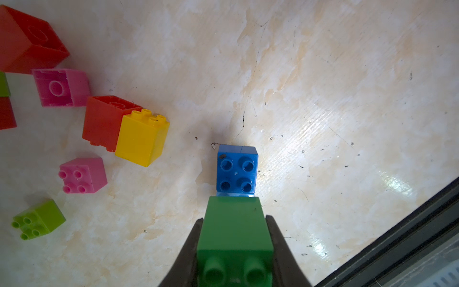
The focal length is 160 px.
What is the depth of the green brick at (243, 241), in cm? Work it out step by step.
True span: about 3.2 cm
Edge pixels: (198, 241), (271, 241)
Span in pixels = 271 - 198 = 73 px
Depth = focal length * true span / span in pixels = 160 * 3.2 / 73 = 7.0 cm
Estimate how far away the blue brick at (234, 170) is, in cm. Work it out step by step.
True span: about 3.1 cm
Edge pixels: (217, 169), (256, 172)
Span in pixels = sqrt((256 - 217)^2 + (172 - 169)^2) = 39 px
Depth = focal length * true span / span in pixels = 160 * 3.1 / 39 = 12.7 cm
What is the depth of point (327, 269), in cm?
22.3
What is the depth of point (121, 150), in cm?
15.1
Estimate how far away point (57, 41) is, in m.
0.154
